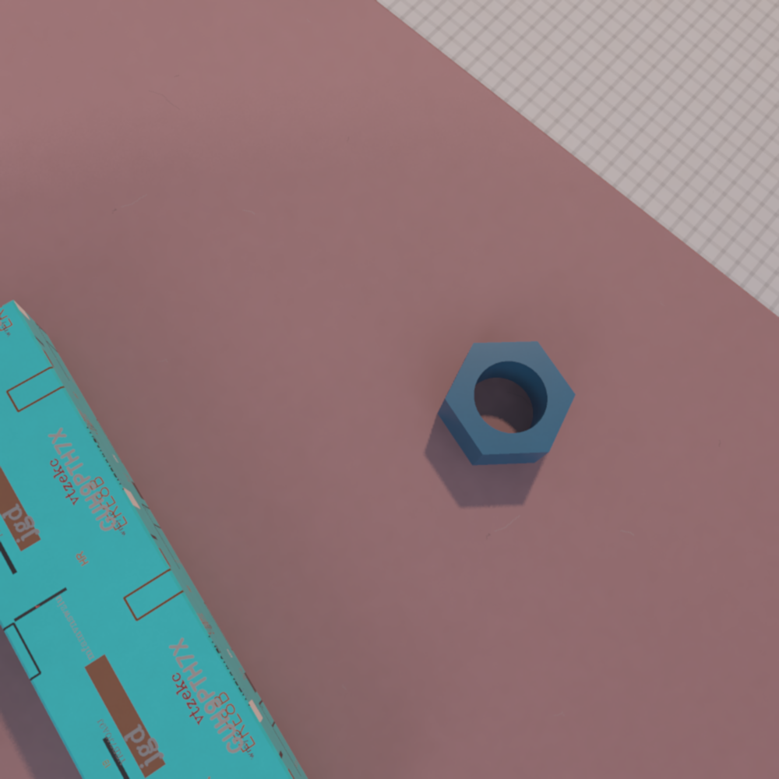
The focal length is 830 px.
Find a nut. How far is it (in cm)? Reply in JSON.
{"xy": [523, 372], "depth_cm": 28.9}
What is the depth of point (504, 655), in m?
0.28
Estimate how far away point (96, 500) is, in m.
0.25
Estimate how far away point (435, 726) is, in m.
0.27
